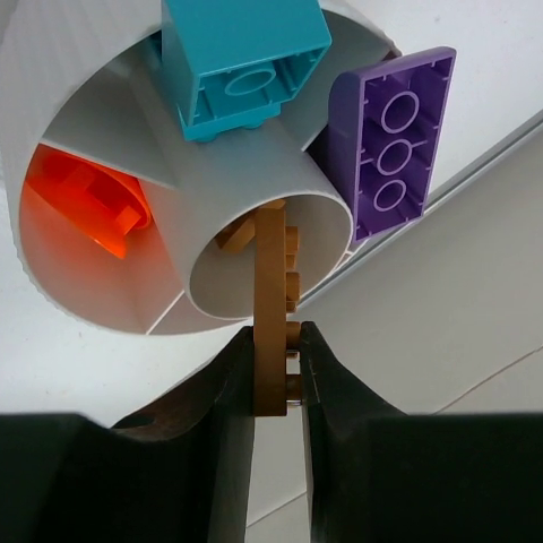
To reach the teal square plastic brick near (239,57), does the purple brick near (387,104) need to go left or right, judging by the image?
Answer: left
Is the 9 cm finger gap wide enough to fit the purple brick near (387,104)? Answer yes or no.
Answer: yes
